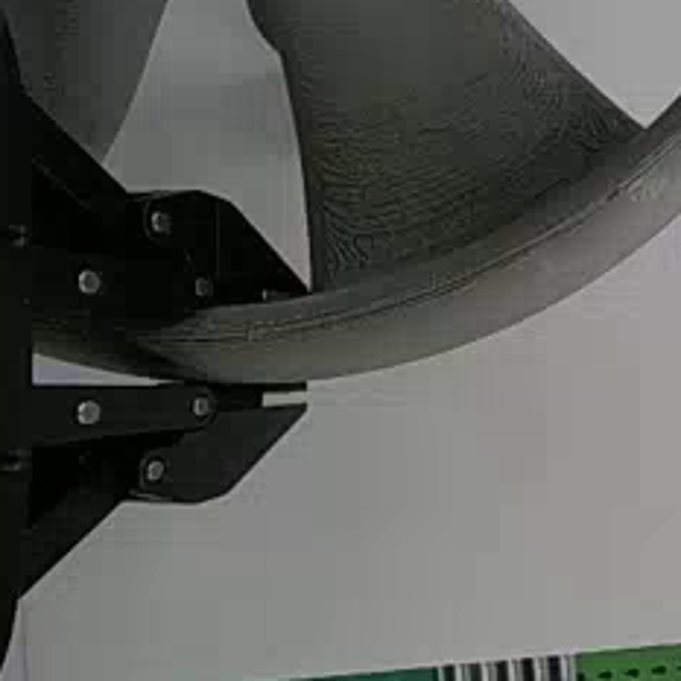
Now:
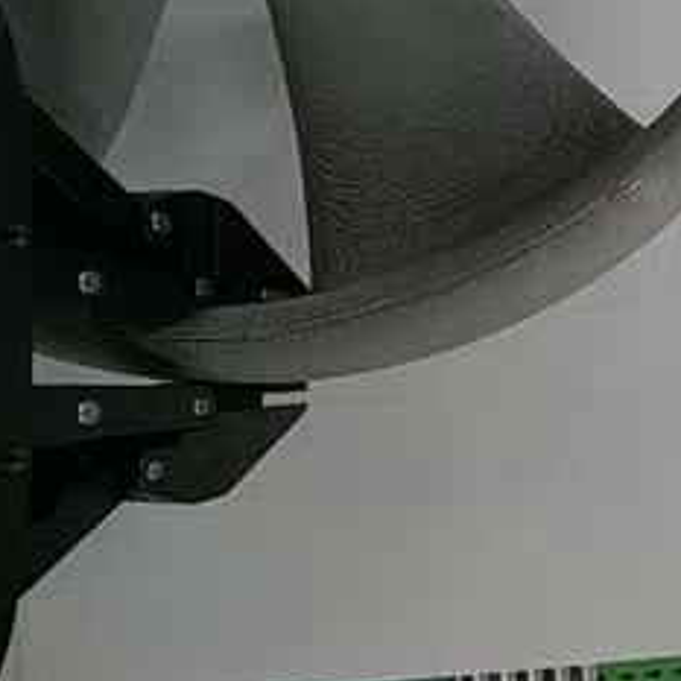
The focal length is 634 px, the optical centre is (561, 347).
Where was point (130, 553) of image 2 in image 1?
[125, 558]
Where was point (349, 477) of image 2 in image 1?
[323, 489]
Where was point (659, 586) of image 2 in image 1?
[600, 585]
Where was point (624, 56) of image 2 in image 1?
hidden
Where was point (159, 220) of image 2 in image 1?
on the gripper
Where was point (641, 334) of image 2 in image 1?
[585, 361]
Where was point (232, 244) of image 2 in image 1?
on the gripper
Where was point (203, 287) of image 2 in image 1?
on the gripper
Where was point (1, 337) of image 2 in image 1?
on the gripper
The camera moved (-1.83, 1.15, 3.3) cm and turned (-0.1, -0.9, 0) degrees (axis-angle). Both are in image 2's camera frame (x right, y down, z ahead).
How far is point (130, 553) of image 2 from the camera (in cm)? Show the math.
In image 1: (125, 558)
Lens distortion: too large to triangulate
Depth by eye ≈ 27.3 cm
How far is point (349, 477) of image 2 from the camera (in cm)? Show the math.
In image 1: (323, 489)
Lens distortion: small
Without the rotation = (323, 489) rotated by (0.1, 0.9, 0) degrees = (334, 487)
Shift in x = 334 - 349 = -15 px
Pixels from centre = 334 - 561 = -227 px
Depth = (focal length * move right - pixels from centre * move ahead) / shift = (634 * (-1.83) - (-227) * 3.3) / (-15) = (-1160.22 - (-749.1)) / (-15) = -411.12 / (-15) = 27.4 cm
